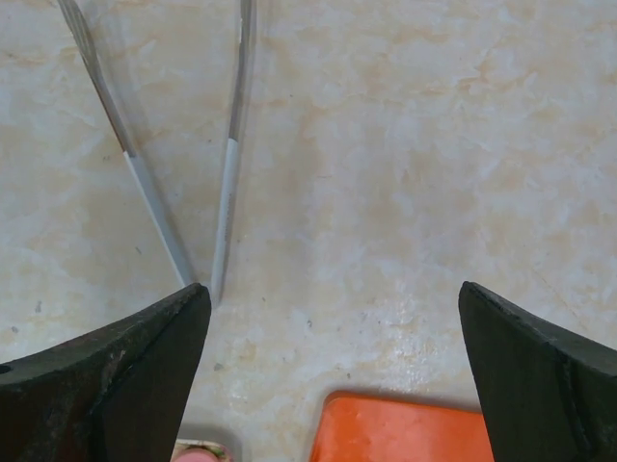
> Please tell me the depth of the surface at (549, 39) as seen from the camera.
approximately 38.0 centimetres
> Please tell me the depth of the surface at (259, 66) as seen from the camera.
approximately 37.5 centimetres
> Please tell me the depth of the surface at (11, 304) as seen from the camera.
approximately 35.9 centimetres
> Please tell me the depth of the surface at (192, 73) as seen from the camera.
approximately 37.5 centimetres
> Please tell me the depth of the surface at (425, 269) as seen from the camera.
approximately 36.5 centimetres
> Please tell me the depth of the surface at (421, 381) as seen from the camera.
approximately 35.7 centimetres
